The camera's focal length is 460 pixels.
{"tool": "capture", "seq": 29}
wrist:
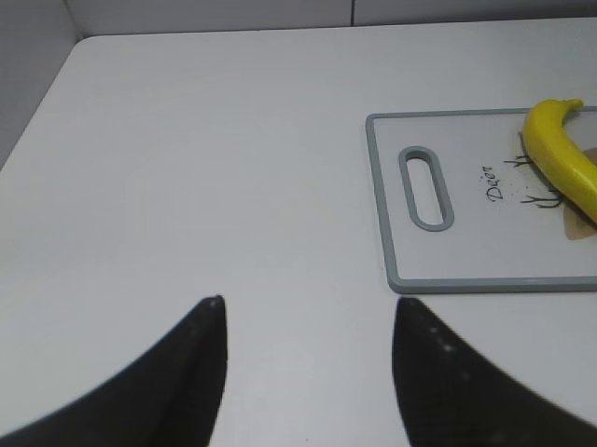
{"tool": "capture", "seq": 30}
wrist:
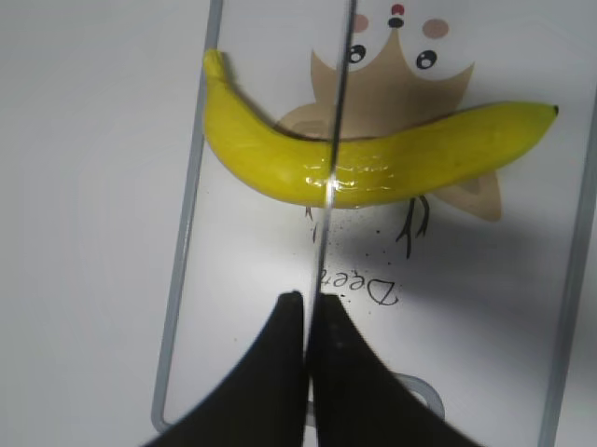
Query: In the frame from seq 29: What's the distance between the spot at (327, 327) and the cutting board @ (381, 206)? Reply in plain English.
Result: Roughly 132 mm in a straight line.
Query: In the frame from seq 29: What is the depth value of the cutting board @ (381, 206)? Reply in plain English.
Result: Maybe 434 mm.
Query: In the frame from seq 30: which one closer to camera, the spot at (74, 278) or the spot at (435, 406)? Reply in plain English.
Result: The spot at (435, 406), I think.
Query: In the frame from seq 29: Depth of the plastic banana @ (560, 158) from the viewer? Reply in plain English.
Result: 420 mm, roughly.
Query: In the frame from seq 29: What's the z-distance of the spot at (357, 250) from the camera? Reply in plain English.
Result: Estimated at 408 mm.
